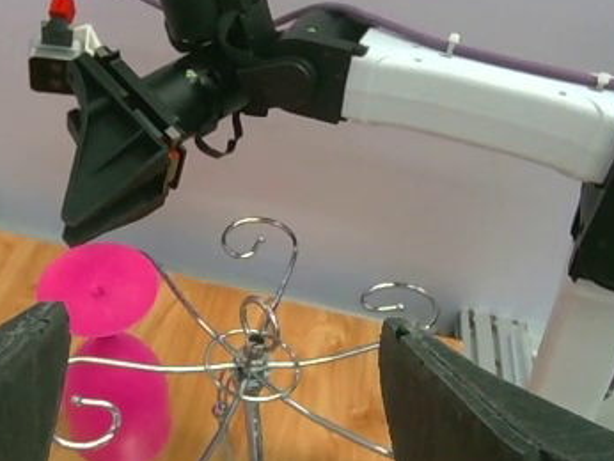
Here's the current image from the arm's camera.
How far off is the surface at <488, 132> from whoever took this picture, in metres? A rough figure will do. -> around 0.48 metres
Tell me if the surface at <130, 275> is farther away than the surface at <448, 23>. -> no
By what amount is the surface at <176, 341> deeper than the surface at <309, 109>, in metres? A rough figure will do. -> around 0.34 metres
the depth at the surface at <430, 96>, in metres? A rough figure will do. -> around 0.47 metres
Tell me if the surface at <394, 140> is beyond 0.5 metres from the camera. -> yes
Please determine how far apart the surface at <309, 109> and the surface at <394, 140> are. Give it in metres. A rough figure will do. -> around 0.36 metres
